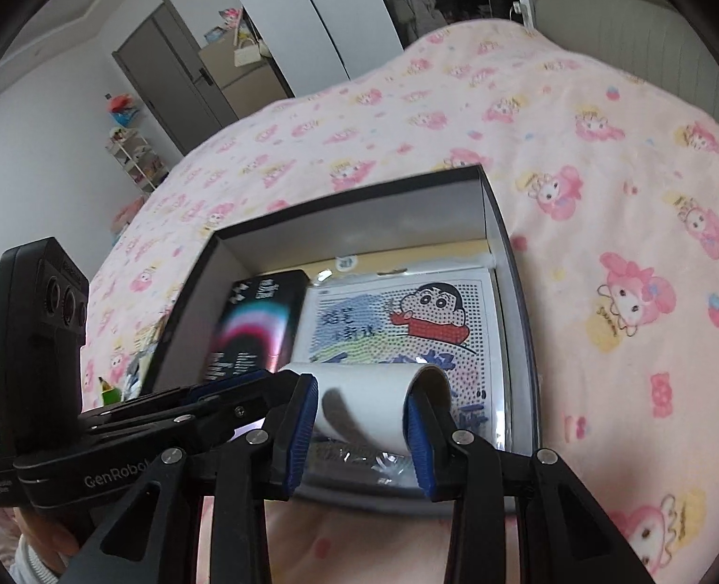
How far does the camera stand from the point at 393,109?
1.950ft

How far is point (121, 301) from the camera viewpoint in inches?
20.91

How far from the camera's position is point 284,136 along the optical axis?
2.332 feet

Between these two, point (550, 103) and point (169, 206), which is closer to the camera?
point (550, 103)

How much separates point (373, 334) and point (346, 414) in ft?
0.39

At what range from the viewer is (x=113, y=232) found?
5.688 ft

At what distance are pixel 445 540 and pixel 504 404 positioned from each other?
0.11 meters

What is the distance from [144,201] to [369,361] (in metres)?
2.61

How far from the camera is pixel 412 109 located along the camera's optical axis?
1.806ft

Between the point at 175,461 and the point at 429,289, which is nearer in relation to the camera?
the point at 175,461

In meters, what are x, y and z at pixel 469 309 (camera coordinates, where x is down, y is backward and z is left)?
(0.013, -0.212, -0.084)

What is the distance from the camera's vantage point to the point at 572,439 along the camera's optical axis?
140 mm

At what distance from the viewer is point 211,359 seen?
10.88 inches

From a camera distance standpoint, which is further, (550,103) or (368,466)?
(550,103)

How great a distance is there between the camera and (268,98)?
166.9 centimetres

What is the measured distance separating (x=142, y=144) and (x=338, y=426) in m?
3.00

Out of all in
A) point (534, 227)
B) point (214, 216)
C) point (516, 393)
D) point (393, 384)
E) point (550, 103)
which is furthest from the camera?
point (214, 216)

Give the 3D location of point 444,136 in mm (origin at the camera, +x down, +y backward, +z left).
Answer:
(-268, -432, -144)

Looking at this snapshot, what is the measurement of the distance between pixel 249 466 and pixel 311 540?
0.19 meters

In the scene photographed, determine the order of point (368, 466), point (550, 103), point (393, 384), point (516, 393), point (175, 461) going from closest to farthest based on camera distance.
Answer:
point (175, 461) → point (393, 384) → point (516, 393) → point (368, 466) → point (550, 103)

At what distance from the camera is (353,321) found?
246 mm

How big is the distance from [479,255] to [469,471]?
21.7cm

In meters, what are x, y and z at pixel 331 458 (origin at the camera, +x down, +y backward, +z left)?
(0.118, -0.182, 0.020)
